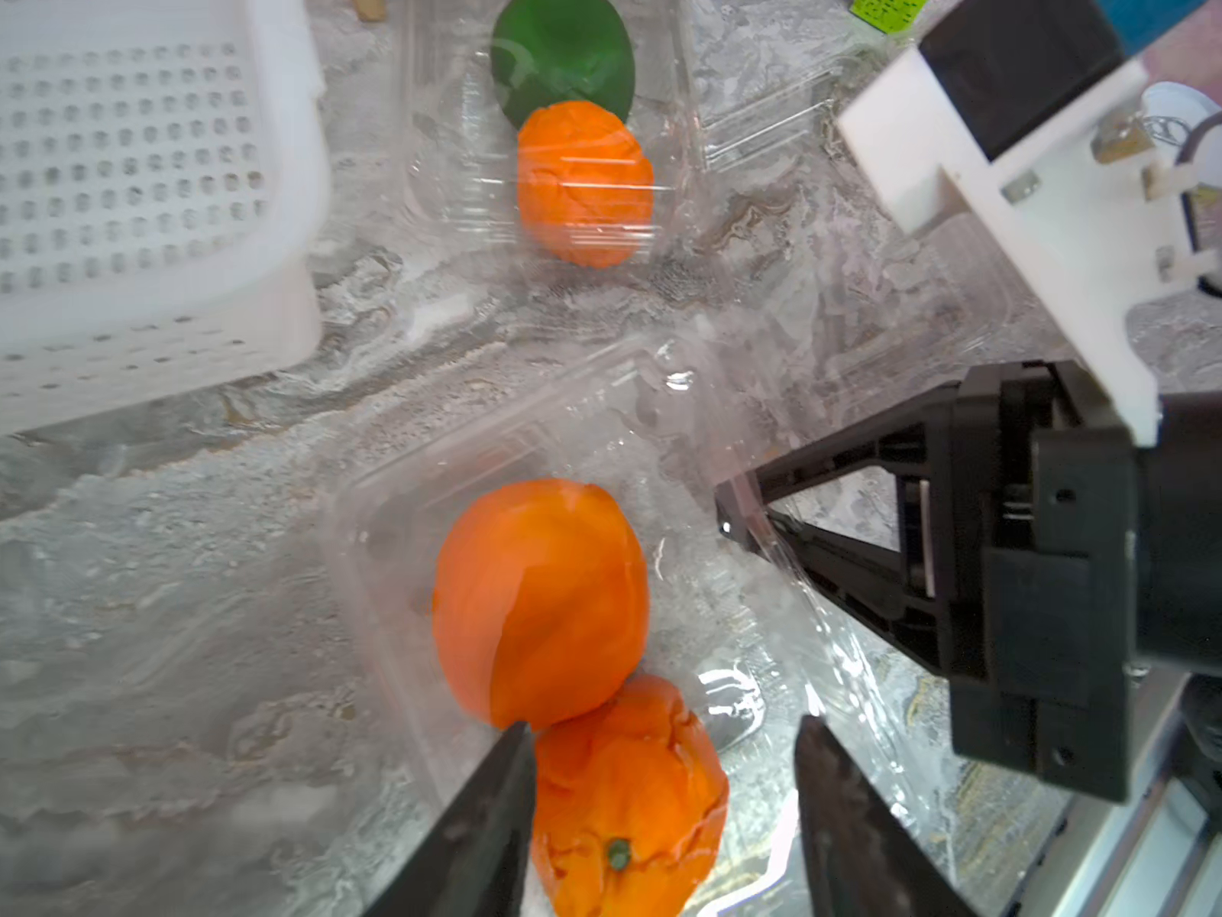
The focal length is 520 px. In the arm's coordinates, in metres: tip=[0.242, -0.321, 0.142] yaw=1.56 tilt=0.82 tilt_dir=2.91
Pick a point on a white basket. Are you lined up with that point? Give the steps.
White basket: at (95, 319)
Going straight down, the gripper lands at: (614, 696)
Gap right in the picture ~ -0.135 m
Gap up in the picture ~ 0.086 m
Picture right, in the arm's axes = (cos(yaw), sin(yaw)) = (cos(1.56), sin(1.56)) = (0.011, 1.000)
Picture up, in the arm's axes = (-sin(yaw), cos(yaw)) = (-1.000, 0.011)
Move = gap right * picture right + gap up * picture up = -0.135 * (0.011, 1.000) + 0.086 * (-1.000, 0.011) = (-0.087, -0.134) m
Target = tip + move = (0.242, -0.321) + (-0.087, -0.134) = (0.155, -0.455) m
Distance to move = sqrt((-0.087)**2 + (-0.134)**2) = 0.160 m
Lined up (within 0.02 m)? 0.160 >= 0.02, so no
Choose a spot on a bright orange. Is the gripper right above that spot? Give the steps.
Bright orange: at (538, 609)
Going straight down, the gripper lands at: (614, 696)
Gap right in the picture ~ -0.026 m
Gap up in the picture ~ 0.025 m
Picture right, in the arm's axes = (cos(yaw), sin(yaw)) = (cos(1.56), sin(1.56)) = (0.011, 1.000)
Picture up, in the arm's axes = (-sin(yaw), cos(yaw)) = (-1.000, 0.011)
Move = gap right * picture right + gap up * picture up = -0.026 * (0.011, 1.000) + 0.025 * (-1.000, 0.011) = (-0.025, -0.026) m
Target = tip + move = (0.242, -0.321) + (-0.025, -0.026) = (0.217, -0.347) m
Distance to move = sqrt((-0.025)**2 + (-0.026)**2) = 0.036 m
Lined up (within 0.02 m)? 0.036 >= 0.02, so no
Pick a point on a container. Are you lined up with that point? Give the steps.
Container: at (629, 425)
Going straight down, the gripper lands at: (614, 696)
Gap right in the picture ~ 0.011 m
Gap up in the picture ~ 0.110 m
Picture right, in the arm's axes = (cos(yaw), sin(yaw)) = (cos(1.56), sin(1.56)) = (0.011, 1.000)
Picture up, in the arm's axes = (-sin(yaw), cos(yaw)) = (-1.000, 0.011)
Move = gap right * picture right + gap up * picture up = 0.011 * (0.011, 1.000) + 0.110 * (-1.000, 0.011) = (-0.110, 0.012) m
Target = tip + move = (0.242, -0.321) + (-0.110, 0.012) = (0.132, -0.309) m
Distance to move = sqrt((-0.110)**2 + 0.012**2) = 0.111 m
Lined up (within 0.02 m)? 0.111 >= 0.02, so no
